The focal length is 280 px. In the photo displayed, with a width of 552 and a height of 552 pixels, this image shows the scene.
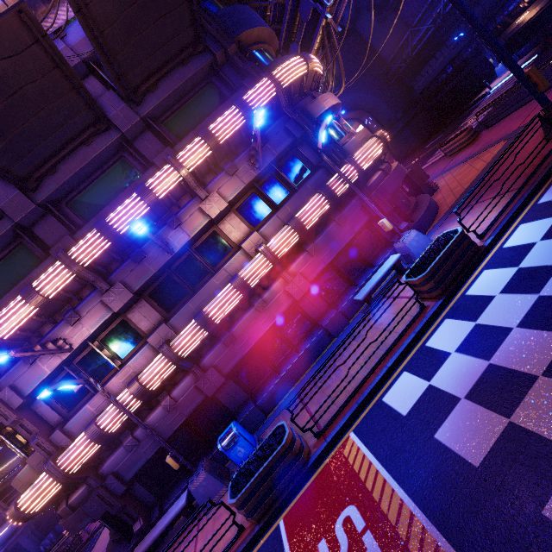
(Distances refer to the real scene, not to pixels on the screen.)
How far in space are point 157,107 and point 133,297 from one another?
300 inches

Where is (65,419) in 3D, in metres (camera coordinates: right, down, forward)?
(-7.79, 5.33, 10.23)

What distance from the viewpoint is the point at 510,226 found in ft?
27.1

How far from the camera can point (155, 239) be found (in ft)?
30.0

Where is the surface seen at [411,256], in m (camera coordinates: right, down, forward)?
(5.35, -0.76, 10.88)

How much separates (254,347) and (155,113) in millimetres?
10382

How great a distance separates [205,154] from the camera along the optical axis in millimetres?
10477

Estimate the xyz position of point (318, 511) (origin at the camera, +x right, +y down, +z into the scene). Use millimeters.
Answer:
(917, 5049, 5930)

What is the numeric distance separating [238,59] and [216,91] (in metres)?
1.53

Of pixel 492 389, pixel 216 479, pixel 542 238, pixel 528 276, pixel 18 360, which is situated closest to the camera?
pixel 492 389

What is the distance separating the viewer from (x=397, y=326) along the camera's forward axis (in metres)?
8.56

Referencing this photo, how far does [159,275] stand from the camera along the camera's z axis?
35.9ft

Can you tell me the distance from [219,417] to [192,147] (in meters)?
10.6

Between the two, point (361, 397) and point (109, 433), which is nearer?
point (361, 397)

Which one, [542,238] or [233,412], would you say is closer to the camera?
[542,238]

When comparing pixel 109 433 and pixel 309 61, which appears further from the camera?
pixel 309 61

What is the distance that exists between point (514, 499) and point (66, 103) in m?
14.4

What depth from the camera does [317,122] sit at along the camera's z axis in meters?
12.2

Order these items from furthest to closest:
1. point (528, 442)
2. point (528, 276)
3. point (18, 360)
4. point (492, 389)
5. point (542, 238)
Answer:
point (18, 360) > point (542, 238) > point (528, 276) > point (492, 389) > point (528, 442)

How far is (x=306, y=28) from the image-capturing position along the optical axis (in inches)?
617

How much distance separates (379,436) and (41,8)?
58.1ft

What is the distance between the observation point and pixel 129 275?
10422mm

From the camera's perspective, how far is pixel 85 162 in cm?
1042
